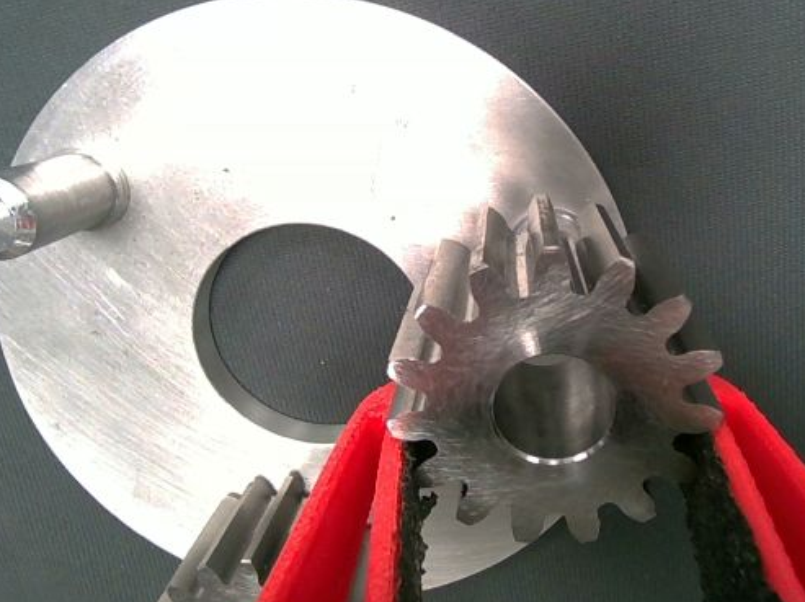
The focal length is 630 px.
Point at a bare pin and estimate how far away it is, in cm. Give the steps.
Location: (38, 201)
Opposite edges: (33, 162), (52, 242)
Apparent span = √((52 - 33)² + (242 - 162)²) = 82 px
Actual span ≈ 1.4 cm
Distance = focal length × actual span / apparent span = 630 × 1.4 / 82 = 10.8 cm
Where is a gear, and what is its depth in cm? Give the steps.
Location: (560, 400)
Opposite edges: (435, 265), (643, 481)
Apparent span = √((643 - 435)² + (481 - 265)²) = 300 px
Actual span ≈ 3.8 cm
Distance = focal length × actual span / apparent span = 630 × 3.8 / 300 = 8.0 cm
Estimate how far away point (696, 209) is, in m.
0.13
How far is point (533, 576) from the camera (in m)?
0.15
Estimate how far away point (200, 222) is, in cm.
12.6
